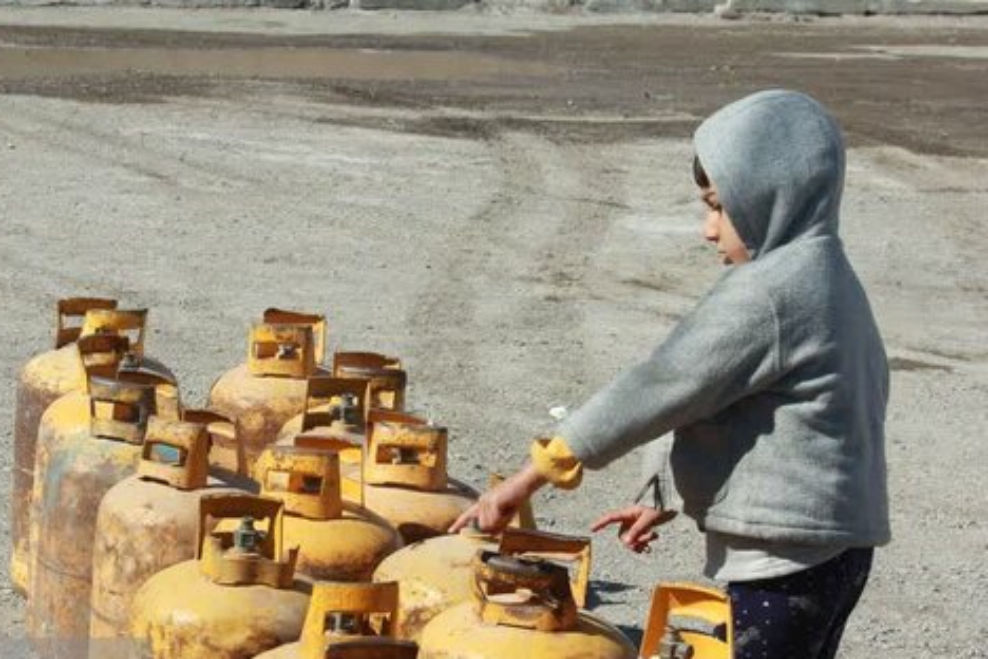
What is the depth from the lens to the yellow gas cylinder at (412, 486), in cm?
491.4
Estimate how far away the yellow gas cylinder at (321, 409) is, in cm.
535.2
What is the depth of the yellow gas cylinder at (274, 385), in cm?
581.6
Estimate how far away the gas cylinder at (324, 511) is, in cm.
457.0
